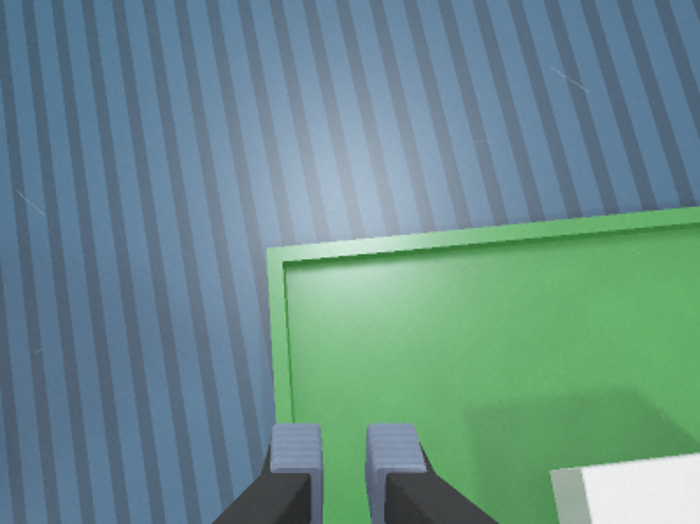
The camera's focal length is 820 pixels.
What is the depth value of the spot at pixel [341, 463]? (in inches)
11.7in
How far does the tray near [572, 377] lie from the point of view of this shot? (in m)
0.300m
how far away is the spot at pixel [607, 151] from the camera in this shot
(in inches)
12.8in
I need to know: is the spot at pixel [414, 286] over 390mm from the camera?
nope
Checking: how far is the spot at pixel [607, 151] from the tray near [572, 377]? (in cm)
8.9cm
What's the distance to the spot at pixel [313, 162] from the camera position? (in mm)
331mm
